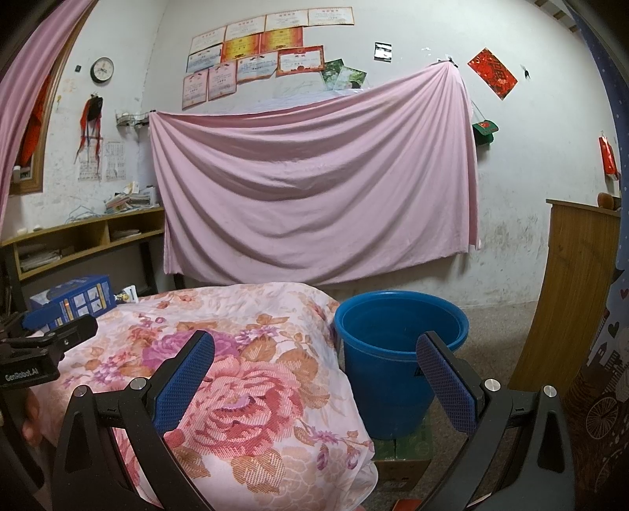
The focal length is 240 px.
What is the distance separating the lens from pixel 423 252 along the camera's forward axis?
1.179m

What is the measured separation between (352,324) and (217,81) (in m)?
1.568

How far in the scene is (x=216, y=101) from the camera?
1159 mm

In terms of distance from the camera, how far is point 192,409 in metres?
0.168

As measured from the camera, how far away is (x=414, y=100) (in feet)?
3.316

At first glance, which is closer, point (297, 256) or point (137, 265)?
point (297, 256)

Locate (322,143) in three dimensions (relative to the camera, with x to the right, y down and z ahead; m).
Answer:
(0.055, -0.604, 1.130)

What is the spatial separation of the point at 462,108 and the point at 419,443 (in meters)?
1.499

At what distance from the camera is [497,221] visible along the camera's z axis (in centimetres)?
113.6

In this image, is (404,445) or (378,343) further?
(378,343)

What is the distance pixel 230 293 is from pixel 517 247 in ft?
5.431

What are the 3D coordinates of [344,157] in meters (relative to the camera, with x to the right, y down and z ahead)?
(0.165, -0.526, 1.134)

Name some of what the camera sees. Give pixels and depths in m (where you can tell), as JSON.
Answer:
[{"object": "green carton", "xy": [405, 448], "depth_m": 0.387}, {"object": "wooden cabinet", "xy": [578, 283]}, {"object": "blue bucket", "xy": [397, 354], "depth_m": 0.321}]

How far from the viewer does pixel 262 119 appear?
3.656 feet

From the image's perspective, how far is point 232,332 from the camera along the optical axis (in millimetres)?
329

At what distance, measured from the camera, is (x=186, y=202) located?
122.2cm

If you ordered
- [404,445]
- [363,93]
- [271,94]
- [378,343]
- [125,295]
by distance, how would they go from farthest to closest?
1. [271,94]
2. [363,93]
3. [378,343]
4. [125,295]
5. [404,445]

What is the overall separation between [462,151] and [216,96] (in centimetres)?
146.2
